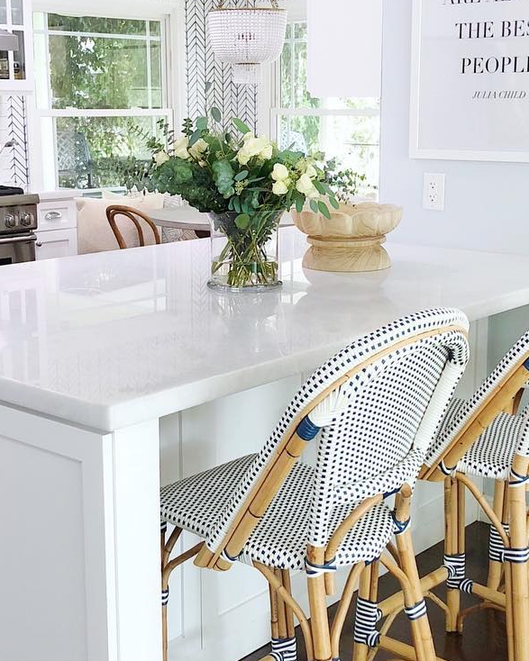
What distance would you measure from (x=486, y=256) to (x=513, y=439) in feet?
3.38

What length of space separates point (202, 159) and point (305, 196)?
271 millimetres

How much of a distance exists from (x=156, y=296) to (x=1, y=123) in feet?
13.6

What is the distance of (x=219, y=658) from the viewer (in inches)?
99.5

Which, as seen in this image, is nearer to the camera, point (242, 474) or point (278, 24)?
point (242, 474)

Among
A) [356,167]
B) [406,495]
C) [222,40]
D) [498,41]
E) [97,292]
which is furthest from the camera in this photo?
[356,167]

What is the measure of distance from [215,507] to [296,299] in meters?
0.79

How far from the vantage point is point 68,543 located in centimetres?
180

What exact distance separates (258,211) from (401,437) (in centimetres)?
90

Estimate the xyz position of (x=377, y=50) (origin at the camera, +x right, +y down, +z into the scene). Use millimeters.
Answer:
(383, -949, 3633)

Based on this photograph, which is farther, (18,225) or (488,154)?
(18,225)

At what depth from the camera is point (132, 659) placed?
179cm

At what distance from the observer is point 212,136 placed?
2568 millimetres

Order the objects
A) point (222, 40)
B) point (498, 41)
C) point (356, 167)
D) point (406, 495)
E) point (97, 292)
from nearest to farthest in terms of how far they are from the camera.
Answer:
point (406, 495) → point (97, 292) → point (498, 41) → point (222, 40) → point (356, 167)

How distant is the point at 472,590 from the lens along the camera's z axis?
8.88 feet

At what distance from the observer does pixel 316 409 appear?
1631 millimetres

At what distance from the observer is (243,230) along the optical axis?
8.63 ft

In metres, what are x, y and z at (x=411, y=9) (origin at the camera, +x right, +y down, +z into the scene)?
(0.48, -1.04, 3.49)

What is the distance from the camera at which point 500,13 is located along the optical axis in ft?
10.7

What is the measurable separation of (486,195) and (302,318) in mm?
1296

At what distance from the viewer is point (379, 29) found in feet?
11.9

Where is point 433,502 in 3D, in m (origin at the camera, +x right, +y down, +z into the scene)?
(0.54, 0.55, 3.33)

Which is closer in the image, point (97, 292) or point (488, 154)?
point (97, 292)
